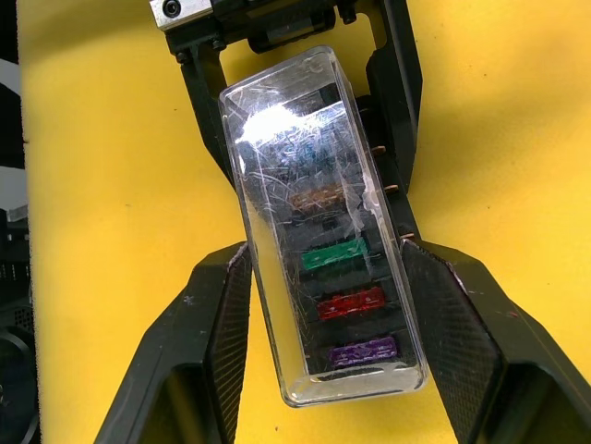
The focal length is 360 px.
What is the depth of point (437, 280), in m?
0.079
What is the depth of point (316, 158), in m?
0.107
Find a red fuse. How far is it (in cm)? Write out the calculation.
Location: (343, 304)
Opposite edges: (317, 310), (383, 295)
Size in the image = √((383 - 317)² + (310 - 295)²) = 68 px
Physical size ≈ 1.9 cm
Distance from the camera = focal length × physical size / size in the image = 360 × 1.9 / 68 = 10.1 cm
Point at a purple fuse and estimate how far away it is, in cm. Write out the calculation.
Location: (379, 349)
Opposite edges: (331, 359), (395, 345)
Size in the image = √((395 - 331)² + (359 - 345)²) = 66 px
Physical size ≈ 1.8 cm
Distance from the camera = focal length × physical size / size in the image = 360 × 1.8 / 66 = 9.8 cm
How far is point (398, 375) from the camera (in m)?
0.091
